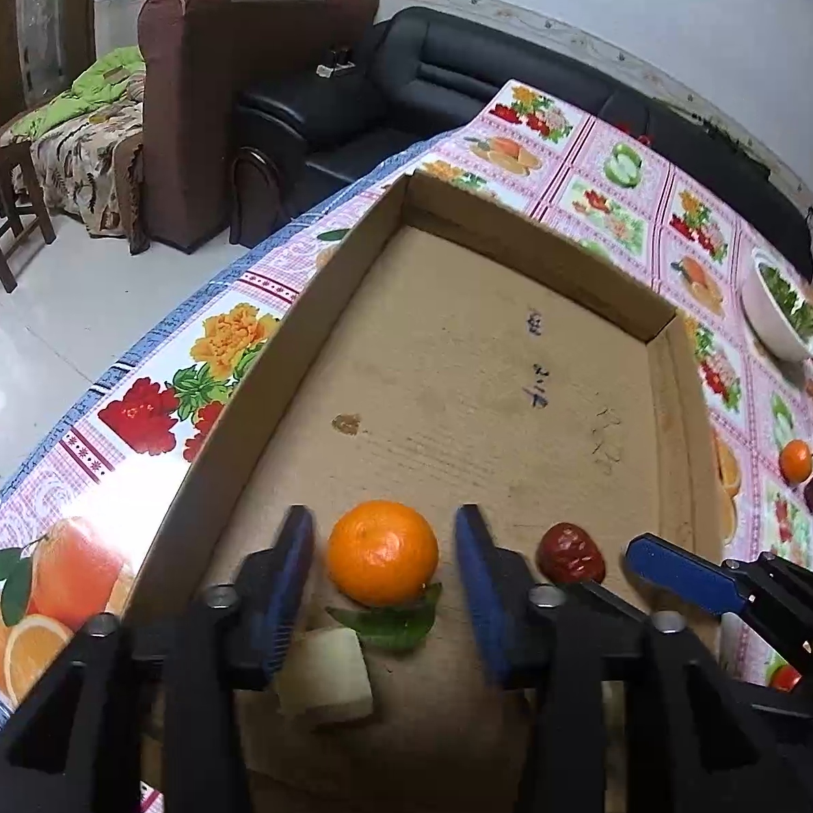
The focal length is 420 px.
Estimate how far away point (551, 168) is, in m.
0.369
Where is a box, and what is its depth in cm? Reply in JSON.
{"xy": [463, 355], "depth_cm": 20.2}
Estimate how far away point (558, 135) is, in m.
0.384
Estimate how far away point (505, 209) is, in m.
0.226
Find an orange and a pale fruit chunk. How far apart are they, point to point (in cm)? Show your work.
Orange: pixel (383, 550), depth ≈ 11.0 cm
Pale fruit chunk: pixel (322, 682), depth ≈ 9.5 cm
Gap across the image ≈ 3.9 cm
Depth gap = 11.0 - 9.5 = 1.5 cm
Distance = √(gap across the image² + depth gap²) = √(3.9² + 1.5²) = 4.2 cm
